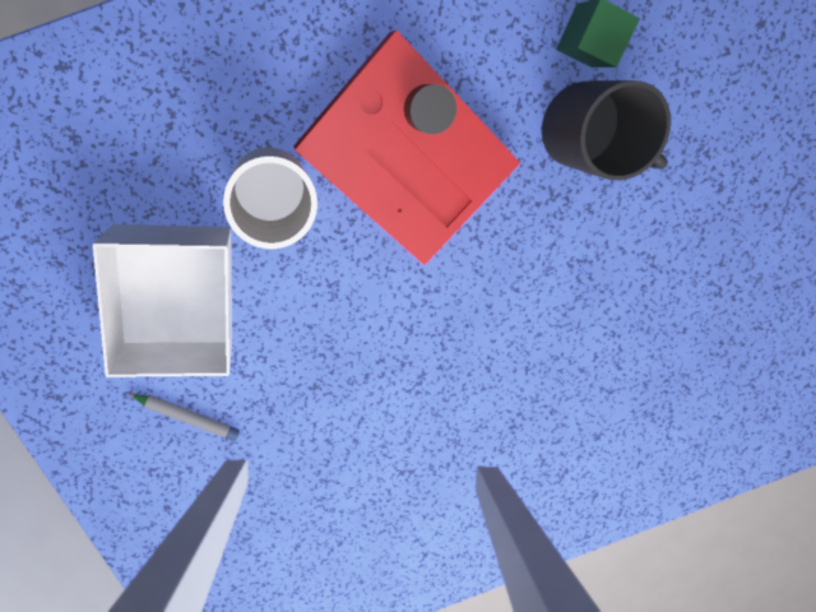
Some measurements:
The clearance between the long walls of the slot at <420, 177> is 3.4 centimetres.
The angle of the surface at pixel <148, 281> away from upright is 90°.
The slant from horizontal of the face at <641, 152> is 90°.
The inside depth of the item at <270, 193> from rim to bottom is 7.7 centimetres.
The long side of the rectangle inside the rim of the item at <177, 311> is 11.7 centimetres.
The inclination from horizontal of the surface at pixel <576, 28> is 90°.
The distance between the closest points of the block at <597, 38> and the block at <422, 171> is 9.6 centimetres.
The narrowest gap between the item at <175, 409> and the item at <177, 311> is 5.2 centimetres.
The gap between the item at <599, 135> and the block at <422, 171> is 3.6 centimetres.
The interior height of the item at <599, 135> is 7.4 centimetres.
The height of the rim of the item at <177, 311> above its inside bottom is 6.8 centimetres.
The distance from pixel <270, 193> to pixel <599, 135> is 32.6 centimetres.
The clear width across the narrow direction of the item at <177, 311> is 10.2 centimetres.
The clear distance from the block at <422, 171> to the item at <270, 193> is 0.6 centimetres.
